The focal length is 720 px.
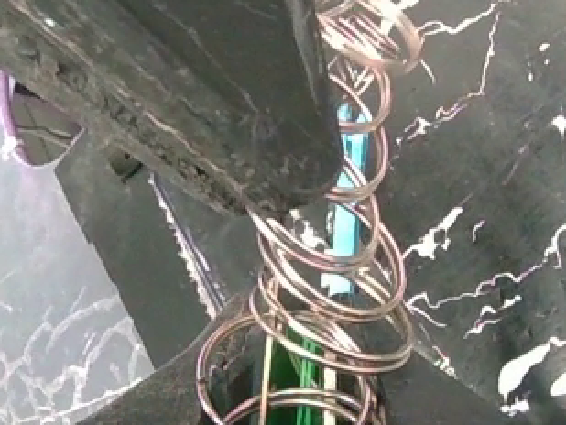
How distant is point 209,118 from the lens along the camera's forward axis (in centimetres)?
8.4

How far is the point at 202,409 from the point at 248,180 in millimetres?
29

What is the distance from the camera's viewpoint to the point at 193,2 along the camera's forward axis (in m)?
0.083

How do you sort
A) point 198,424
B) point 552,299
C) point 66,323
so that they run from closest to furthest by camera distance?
point 198,424 < point 552,299 < point 66,323

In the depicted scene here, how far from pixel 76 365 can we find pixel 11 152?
16.3cm

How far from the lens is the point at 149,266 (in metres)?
0.399

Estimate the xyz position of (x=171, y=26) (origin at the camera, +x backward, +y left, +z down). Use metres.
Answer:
(-0.080, 0.012, -0.021)

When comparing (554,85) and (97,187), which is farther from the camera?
(97,187)

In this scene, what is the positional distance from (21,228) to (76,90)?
1.367 ft

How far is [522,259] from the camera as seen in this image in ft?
0.918

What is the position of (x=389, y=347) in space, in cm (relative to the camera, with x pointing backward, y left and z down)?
(-10.7, -1.6, 2.0)

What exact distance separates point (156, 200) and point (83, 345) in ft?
0.316

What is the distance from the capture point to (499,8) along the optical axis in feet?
0.998

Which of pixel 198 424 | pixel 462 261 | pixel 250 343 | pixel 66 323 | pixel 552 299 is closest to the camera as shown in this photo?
pixel 198 424

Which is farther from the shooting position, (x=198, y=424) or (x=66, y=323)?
(x=66, y=323)

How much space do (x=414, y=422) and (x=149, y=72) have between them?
1.88 inches

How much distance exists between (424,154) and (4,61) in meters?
0.246

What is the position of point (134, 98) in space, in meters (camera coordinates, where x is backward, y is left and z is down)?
(-0.085, 0.017, -0.013)

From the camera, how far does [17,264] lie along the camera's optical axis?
472 millimetres

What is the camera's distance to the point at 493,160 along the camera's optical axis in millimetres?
294

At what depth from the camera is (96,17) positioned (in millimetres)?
75

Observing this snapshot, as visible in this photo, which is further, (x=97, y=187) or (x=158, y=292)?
(x=97, y=187)

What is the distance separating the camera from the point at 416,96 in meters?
0.320
